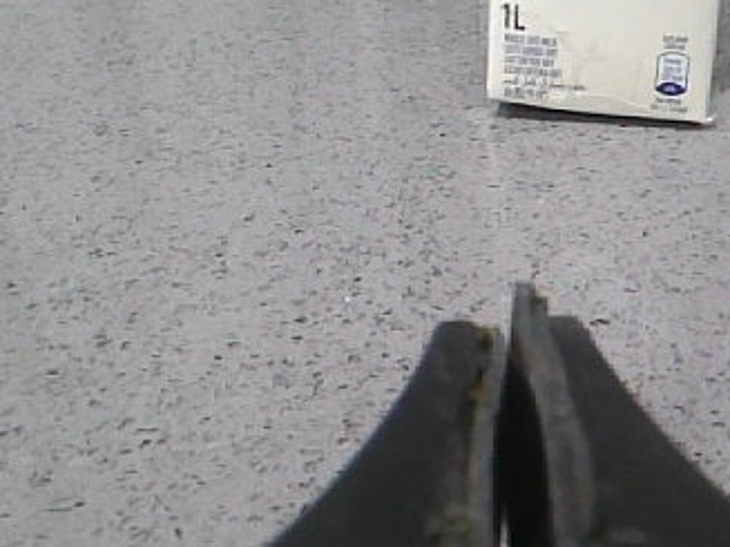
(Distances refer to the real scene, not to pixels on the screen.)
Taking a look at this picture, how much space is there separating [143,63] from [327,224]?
0.513ft

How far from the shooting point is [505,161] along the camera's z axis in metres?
0.340

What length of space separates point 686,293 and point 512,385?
0.170 m

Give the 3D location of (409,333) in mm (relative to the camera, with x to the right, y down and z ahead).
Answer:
(11, 14, 267)

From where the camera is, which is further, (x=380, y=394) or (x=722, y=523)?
(x=380, y=394)

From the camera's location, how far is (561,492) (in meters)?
0.084

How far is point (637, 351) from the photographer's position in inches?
9.95

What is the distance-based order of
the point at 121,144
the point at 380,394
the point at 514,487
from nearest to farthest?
the point at 514,487 → the point at 380,394 → the point at 121,144

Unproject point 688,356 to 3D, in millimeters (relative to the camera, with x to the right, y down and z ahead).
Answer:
(74, 19, 249)

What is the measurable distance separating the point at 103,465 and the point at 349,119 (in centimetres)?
17.1

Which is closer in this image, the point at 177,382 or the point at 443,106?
the point at 177,382

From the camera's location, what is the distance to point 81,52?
17.60 inches

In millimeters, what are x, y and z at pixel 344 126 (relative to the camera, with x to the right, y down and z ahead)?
(-7, -50, 371)

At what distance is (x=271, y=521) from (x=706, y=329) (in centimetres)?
11.1

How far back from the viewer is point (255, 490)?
22.7 centimetres

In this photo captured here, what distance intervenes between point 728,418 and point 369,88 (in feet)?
0.683

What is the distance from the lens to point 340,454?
0.765 ft

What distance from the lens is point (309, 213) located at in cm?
32.1

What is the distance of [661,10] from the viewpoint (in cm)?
32.8

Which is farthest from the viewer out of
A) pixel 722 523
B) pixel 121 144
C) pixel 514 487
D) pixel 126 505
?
pixel 121 144

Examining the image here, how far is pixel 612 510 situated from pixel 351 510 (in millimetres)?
19

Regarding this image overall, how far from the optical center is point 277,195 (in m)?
0.332

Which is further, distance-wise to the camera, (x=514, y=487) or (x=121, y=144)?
(x=121, y=144)
